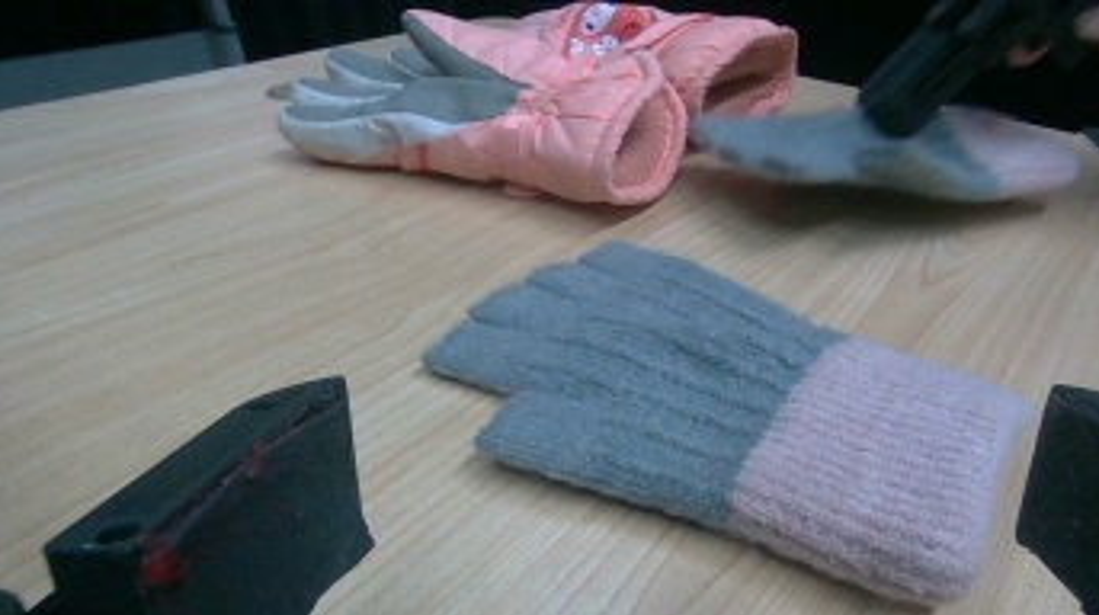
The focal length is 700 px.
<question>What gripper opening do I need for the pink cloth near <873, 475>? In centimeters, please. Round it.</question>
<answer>5 centimeters</answer>
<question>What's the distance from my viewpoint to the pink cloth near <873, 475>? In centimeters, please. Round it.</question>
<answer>15 centimeters</answer>
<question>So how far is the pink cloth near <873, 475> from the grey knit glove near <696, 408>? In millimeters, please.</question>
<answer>46 millimeters</answer>
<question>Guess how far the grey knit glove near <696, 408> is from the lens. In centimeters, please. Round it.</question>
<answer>18 centimeters</answer>
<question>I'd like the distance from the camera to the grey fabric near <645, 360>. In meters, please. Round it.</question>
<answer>0.20 meters</answer>
